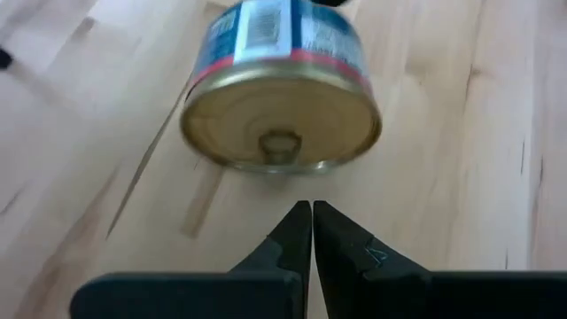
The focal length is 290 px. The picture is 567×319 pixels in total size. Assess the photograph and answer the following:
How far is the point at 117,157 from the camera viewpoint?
6.47 inches

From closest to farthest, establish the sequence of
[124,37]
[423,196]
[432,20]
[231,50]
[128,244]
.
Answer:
[231,50] < [128,244] < [423,196] < [124,37] < [432,20]

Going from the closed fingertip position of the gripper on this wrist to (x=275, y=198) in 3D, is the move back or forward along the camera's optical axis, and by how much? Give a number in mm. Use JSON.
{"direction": "forward", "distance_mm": 54}

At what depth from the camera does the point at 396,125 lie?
0.185m

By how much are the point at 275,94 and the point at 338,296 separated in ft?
0.210

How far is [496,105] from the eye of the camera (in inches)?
7.70

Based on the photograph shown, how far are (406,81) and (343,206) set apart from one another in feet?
0.329

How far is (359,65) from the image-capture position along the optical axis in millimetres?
106

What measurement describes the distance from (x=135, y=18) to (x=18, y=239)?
0.502ft

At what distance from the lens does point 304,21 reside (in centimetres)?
9.9

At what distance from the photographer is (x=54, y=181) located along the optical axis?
0.157 metres

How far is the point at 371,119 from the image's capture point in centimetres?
11.0

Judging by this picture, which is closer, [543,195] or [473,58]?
[543,195]

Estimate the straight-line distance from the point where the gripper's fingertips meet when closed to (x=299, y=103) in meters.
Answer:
0.041

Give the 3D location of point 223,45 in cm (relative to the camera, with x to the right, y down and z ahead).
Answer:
(-2.2, -4.1, 10.0)

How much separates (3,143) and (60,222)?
0.061 metres

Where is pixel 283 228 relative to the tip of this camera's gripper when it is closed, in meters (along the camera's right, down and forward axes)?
(-0.011, -0.001, -0.029)

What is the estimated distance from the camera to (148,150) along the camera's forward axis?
167mm

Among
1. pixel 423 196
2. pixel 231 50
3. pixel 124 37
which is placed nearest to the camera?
pixel 231 50

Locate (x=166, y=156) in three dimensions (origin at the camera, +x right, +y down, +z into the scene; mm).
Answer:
(-70, -3, 167)

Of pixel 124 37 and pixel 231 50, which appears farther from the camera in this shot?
pixel 124 37

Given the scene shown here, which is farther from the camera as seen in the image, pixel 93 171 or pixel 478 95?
pixel 478 95

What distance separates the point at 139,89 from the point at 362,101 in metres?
0.145

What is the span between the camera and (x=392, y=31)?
0.211 metres

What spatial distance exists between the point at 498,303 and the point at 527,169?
0.634 feet

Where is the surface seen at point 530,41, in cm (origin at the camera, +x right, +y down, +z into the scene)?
(18.7, -9.3, 21.7)

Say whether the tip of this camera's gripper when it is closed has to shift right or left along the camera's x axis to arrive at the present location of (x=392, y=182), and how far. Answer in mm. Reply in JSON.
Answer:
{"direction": "right", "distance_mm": 53}
